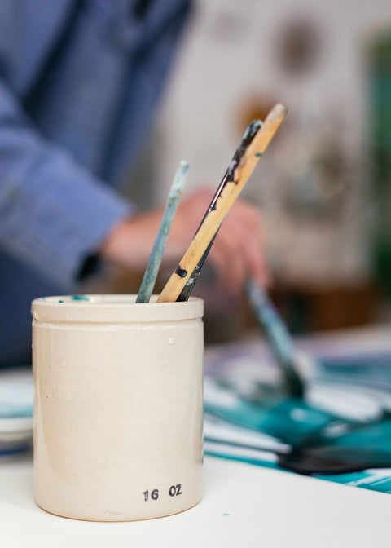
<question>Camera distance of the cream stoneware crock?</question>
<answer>Roughly 46.0 centimetres.</answer>
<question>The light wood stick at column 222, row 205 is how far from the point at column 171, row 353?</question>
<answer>The distance is about 8.1 centimetres.</answer>
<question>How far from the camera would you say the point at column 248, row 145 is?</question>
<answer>Roughly 45.8 centimetres.</answer>
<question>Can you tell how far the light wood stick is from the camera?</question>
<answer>The depth is 46.1 centimetres.</answer>
